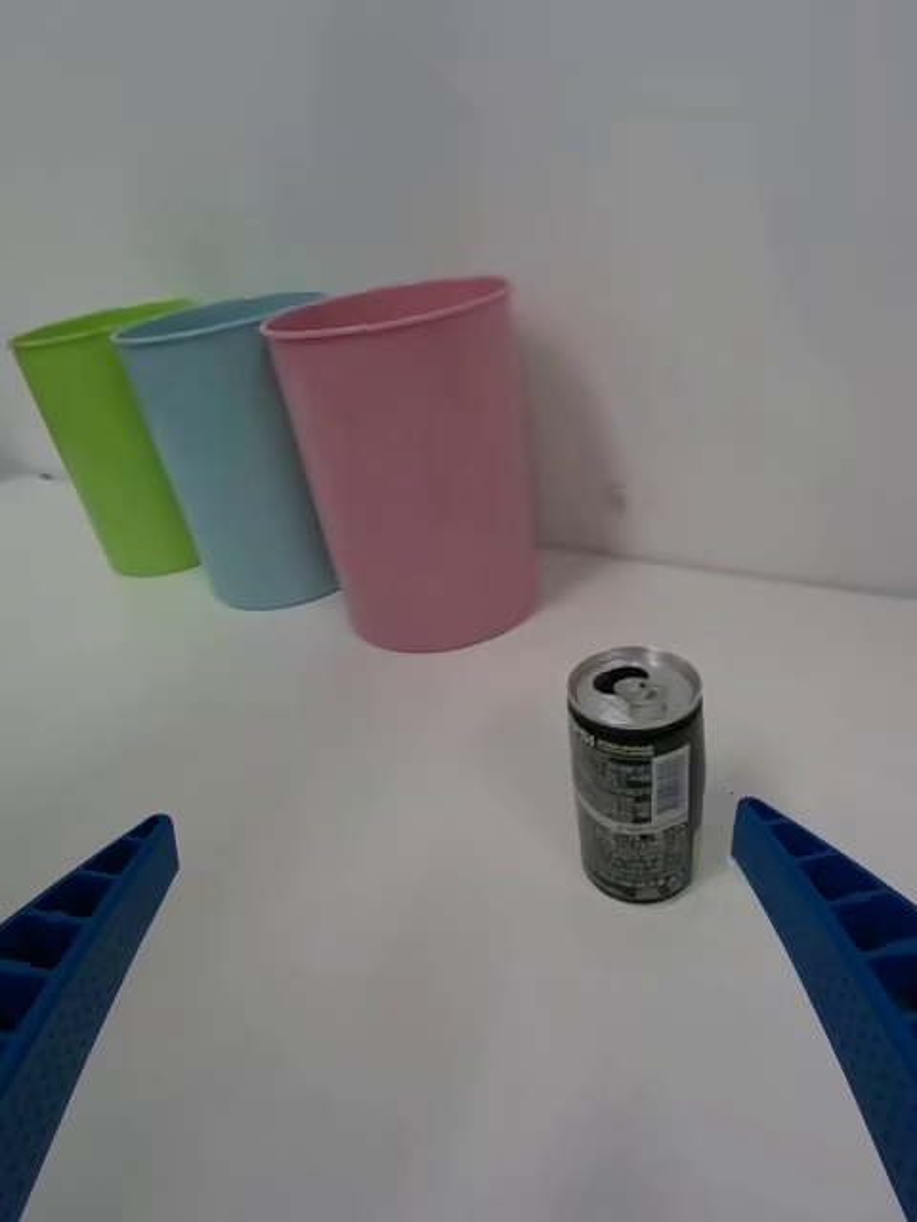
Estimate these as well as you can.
Quick one: depth of the can, in cm? 28.6
How wide does the can measure, in cm? 5.4
How long would the can be if I held it up to a ruler, in cm? 11.0
